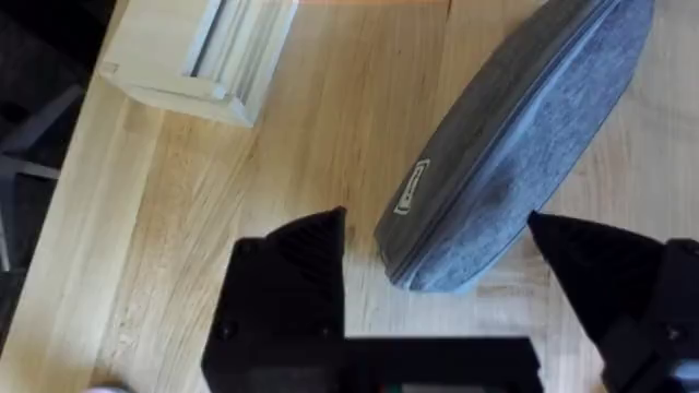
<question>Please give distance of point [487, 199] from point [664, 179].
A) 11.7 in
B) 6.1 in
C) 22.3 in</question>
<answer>B</answer>
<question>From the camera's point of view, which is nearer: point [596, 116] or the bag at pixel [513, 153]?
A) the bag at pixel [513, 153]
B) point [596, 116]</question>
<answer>A</answer>
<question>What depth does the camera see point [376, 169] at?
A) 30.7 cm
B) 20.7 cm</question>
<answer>A</answer>
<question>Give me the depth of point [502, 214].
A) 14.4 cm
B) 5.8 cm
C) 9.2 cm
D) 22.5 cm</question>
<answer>D</answer>
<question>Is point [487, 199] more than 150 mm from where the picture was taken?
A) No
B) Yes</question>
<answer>B</answer>
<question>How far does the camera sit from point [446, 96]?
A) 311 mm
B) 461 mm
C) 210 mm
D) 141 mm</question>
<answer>A</answer>
